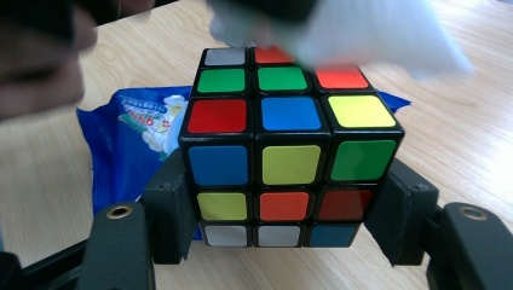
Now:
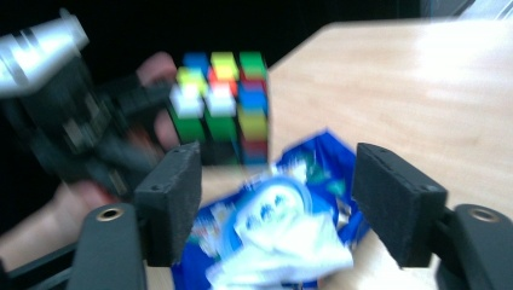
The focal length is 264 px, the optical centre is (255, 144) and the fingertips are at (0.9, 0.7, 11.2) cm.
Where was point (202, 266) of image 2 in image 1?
[144, 157]
